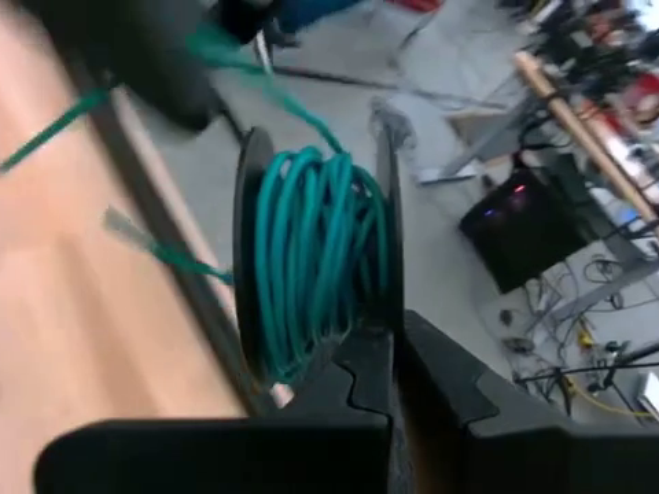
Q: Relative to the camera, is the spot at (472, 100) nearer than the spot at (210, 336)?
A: No.
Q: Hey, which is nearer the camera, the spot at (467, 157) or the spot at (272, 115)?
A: spot at (272, 115)
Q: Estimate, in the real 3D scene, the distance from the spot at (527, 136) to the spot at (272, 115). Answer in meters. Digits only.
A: 1.26
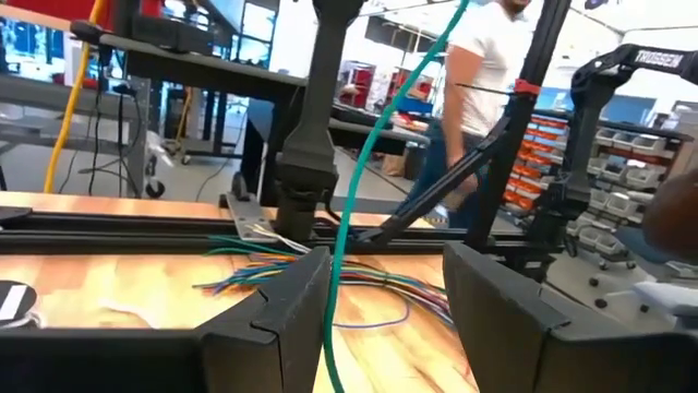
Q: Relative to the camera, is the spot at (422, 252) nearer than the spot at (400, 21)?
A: Yes.
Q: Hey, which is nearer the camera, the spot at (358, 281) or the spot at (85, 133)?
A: spot at (358, 281)
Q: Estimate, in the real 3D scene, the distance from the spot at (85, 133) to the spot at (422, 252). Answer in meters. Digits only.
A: 1.94
